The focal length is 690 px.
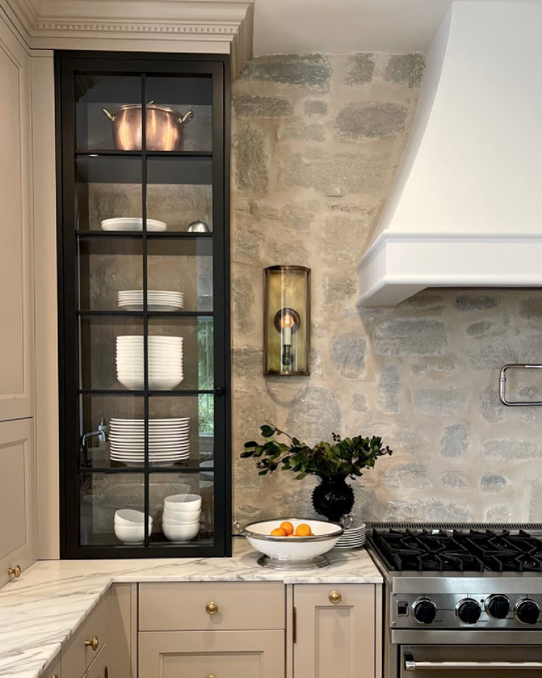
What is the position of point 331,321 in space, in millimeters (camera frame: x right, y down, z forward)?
(240, -71, 2744)

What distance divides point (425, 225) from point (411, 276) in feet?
0.54

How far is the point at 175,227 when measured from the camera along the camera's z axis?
236 centimetres

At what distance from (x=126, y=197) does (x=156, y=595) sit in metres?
1.30

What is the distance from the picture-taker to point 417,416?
2.73m

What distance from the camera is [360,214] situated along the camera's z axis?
2.75 m

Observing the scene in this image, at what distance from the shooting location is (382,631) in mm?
2160

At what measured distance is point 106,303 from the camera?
235 centimetres

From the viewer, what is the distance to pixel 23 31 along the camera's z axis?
223 centimetres

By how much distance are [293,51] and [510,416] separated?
1.68m

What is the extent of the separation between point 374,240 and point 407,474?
38.5 inches

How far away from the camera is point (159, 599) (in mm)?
2146

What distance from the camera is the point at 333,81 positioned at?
9.04 ft

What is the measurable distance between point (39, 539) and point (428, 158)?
5.84 feet

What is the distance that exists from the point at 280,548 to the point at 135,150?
141 cm

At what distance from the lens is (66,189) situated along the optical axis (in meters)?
2.32

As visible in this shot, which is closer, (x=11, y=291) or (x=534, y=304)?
(x=11, y=291)

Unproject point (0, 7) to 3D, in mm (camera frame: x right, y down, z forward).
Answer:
(-793, -971, 2025)

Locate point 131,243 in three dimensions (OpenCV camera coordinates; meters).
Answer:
(-0.47, -0.32, 2.35)

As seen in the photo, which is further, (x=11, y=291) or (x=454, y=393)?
(x=454, y=393)
